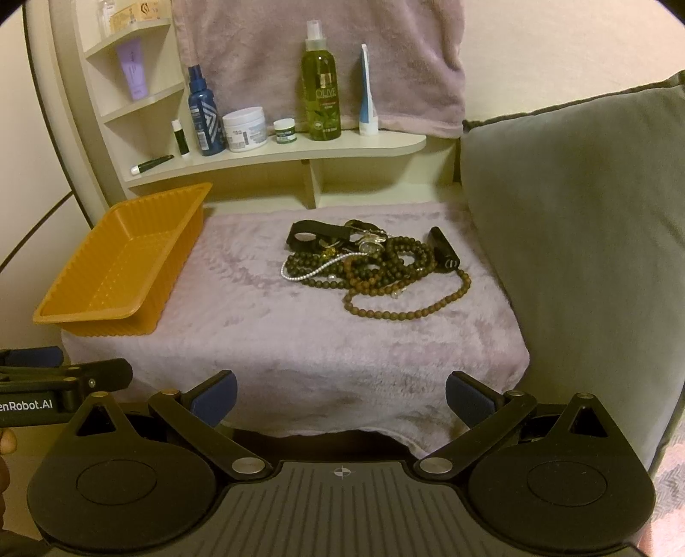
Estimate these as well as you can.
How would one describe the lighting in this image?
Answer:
The scene is lit moderately, with a warm, yellowish tint and soft shadows beneath the shelf.
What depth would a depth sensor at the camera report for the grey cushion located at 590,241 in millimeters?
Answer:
200
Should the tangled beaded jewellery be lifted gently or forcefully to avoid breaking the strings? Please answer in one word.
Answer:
Gently
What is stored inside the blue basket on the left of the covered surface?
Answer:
The basket is orange-yellow and appears empty.
